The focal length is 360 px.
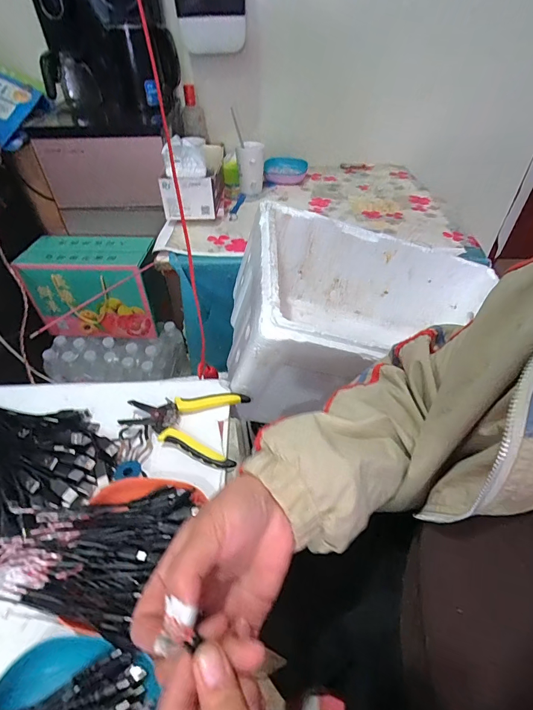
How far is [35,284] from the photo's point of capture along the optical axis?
919 mm

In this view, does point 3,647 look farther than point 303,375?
No

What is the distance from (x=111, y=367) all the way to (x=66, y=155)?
531 millimetres

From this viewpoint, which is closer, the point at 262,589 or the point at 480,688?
the point at 480,688

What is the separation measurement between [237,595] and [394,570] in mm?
222

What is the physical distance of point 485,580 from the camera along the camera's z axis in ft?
0.70

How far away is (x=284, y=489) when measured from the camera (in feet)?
0.84

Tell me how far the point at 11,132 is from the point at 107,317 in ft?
1.67

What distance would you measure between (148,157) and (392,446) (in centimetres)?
86.5

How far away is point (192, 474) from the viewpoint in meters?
0.43

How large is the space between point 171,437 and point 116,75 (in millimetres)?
921

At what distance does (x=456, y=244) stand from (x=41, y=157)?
98.5 cm

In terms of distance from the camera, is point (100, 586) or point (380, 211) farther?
point (380, 211)

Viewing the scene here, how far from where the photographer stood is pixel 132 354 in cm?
100.8

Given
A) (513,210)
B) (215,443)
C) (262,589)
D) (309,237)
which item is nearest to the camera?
(262,589)

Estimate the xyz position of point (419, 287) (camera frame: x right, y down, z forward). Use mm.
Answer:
(331, -146, 774)

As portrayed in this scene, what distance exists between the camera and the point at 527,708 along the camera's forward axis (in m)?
0.17

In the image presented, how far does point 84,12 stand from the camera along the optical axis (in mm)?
795

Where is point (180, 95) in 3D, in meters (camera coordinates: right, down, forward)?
(-0.225, -0.678, 0.937)

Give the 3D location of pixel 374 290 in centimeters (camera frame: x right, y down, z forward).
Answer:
(23.5, -14.1, 77.8)

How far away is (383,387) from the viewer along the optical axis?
34.8 cm

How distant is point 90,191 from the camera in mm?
920

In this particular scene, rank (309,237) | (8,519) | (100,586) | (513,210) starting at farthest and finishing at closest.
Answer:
(513,210)
(309,237)
(8,519)
(100,586)
